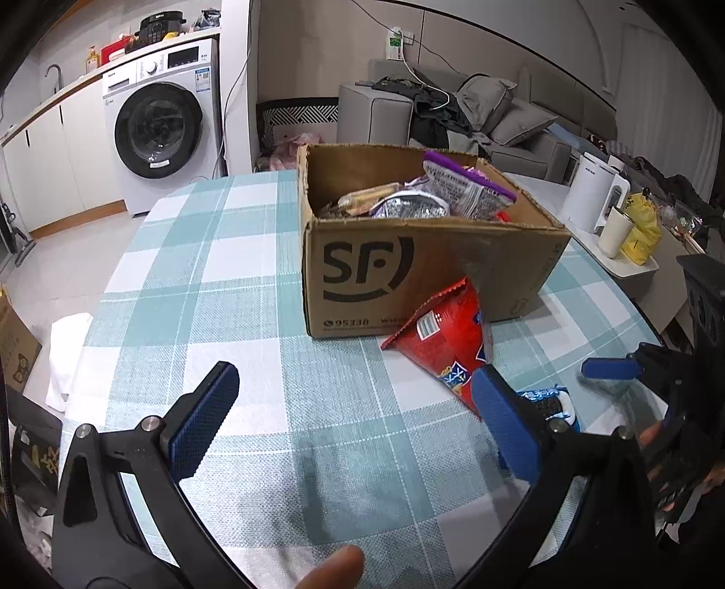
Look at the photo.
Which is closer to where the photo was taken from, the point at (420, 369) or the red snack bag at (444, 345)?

Pretty sure it's the red snack bag at (444, 345).

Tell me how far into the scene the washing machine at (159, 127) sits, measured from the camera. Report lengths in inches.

About 40.3 inches.

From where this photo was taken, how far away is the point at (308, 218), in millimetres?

It's about 163 millimetres away.

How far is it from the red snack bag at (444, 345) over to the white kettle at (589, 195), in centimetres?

89.2 centimetres or so.

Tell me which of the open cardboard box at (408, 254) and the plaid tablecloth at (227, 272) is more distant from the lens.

That's the plaid tablecloth.

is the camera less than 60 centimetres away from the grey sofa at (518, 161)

No.

